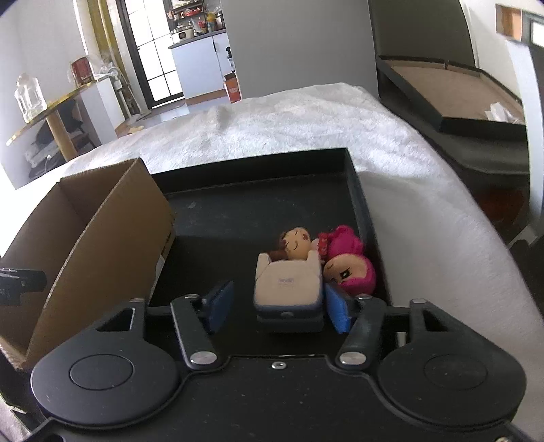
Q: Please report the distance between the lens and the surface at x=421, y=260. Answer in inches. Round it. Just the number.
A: 7
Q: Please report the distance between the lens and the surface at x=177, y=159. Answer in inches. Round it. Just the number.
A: 16
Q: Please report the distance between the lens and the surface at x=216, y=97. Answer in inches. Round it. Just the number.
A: 90
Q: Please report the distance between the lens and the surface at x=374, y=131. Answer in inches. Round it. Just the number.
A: 13
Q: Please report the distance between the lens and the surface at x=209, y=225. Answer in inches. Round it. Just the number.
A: 10
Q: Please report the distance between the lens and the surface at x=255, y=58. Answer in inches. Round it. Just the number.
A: 47
